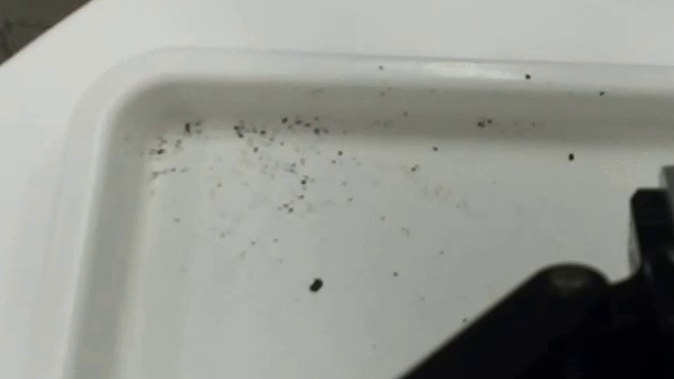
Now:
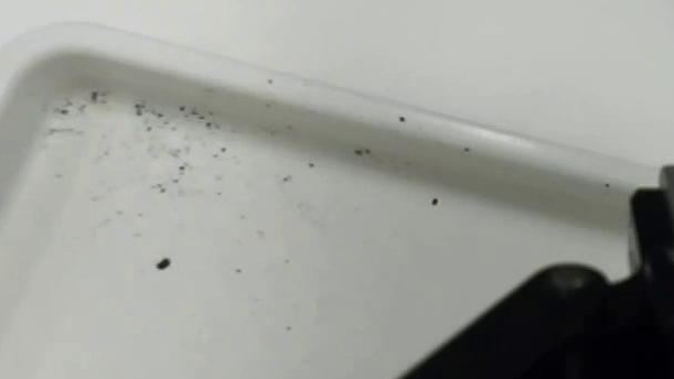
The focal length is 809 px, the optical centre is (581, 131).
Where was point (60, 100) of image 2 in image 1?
[153, 140]
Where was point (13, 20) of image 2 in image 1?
[73, 66]
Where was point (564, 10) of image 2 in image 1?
out of view
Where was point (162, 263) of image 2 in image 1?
[315, 285]
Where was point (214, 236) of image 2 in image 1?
[359, 244]
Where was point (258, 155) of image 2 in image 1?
[378, 151]
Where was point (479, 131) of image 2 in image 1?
[609, 72]
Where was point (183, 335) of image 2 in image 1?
[359, 353]
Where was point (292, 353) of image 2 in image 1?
hidden
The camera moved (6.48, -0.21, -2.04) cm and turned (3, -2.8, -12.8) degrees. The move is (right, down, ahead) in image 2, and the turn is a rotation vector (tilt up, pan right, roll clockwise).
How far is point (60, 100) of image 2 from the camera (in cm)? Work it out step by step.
In image 1: (153, 140)
Lens distortion: small
Corrected for the turn = (153, 140) rotated by (-3, 2.8, 12.8) degrees = (206, 93)
Parallax in x = 206 - 60 = 146 px
Pixels from centre = 206 - 581 = -375 px
Depth = (focal length · move right - pixels from centre · move ahead) / parallax = (809 · 6.48 - (-375) · (-2.04)) / 146 = (5242.32 - 765) / 146 = 4477.32 / 146 = 30.7 cm
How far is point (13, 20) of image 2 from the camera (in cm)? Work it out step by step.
In image 1: (73, 66)
Lens distortion: small
Corrected for the turn = (73, 66) rotated by (-3, 2.8, 12.8) degrees = (150, 7)
Parallax in x = 150 - 13 = 137 px
Pixels from centre = 150 - 581 = -431 px
Depth = (focal length · move right - pixels from centre · move ahead) / parallax = (809 · 6.48 - (-431) · (-2.04)) / 137 = (5242.32 - 879.24) / 137 = 4363.08 / 137 = 31.8 cm
